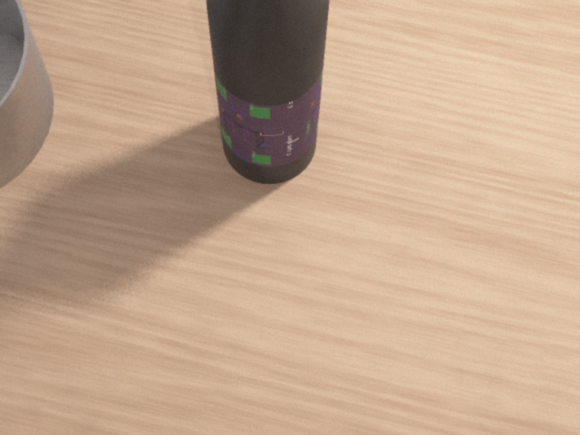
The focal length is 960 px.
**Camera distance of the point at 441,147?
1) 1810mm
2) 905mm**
2

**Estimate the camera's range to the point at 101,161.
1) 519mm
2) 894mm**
2

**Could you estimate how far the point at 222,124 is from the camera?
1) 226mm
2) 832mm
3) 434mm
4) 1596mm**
2

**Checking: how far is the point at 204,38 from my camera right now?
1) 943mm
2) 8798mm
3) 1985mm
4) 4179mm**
1

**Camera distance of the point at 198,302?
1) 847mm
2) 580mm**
1

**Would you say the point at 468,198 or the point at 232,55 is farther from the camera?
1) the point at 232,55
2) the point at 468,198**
2

